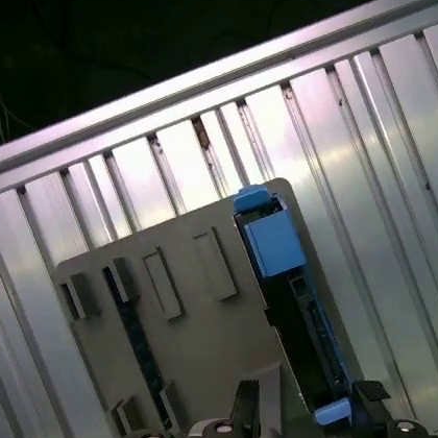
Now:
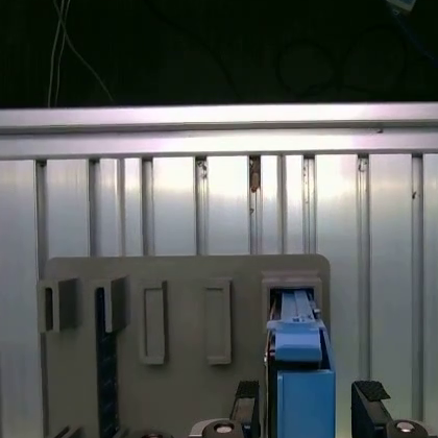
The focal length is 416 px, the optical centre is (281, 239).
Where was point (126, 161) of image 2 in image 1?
[90, 161]
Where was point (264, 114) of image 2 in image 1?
[190, 80]
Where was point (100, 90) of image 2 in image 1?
hidden
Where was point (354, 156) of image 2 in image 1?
[277, 87]
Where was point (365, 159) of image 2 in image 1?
[288, 87]
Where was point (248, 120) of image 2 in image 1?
[179, 89]
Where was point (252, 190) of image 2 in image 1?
[205, 147]
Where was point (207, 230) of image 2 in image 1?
[178, 194]
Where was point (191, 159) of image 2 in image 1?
[143, 139]
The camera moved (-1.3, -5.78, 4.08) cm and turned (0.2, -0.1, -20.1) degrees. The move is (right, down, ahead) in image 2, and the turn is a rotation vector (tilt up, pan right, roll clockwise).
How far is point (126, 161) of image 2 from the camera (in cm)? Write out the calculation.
Match in image 1: (90, 161)
Lens distortion: small
Corrected for the turn = (90, 161) rotated by (-0.2, 0.1, 20.1) degrees = (129, 102)
Parallax in y = 102 - 161 = -59 px
Pixels from centre = 102 - 239 = -137 px
Depth = (focal length * move down - pixels from centre * move ahead) / parallax = (416 * (-5.78) - (-137) * 4.08) / (-59) = (-2404.48 - (-558.96)) / (-59) = -1845.52 / (-59) = 31.3 cm
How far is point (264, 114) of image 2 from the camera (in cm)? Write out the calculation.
Match in image 1: (190, 80)
Lens distortion: small
Corrected for the turn = (190, 80) rotated by (-0.2, 0.1, 20.1) degrees = (251, 60)
Parallax in y = 60 - 114 = -54 px
Pixels from centre = 60 - 239 = -179 px
Depth = (focal length * move down - pixels from centre * move ahead) / parallax = (416 * (-5.78) - (-179) * 4.08) / (-54) = (-2404.48 - (-730.32)) / (-54) = -1674.16 / (-54) = 31.0 cm
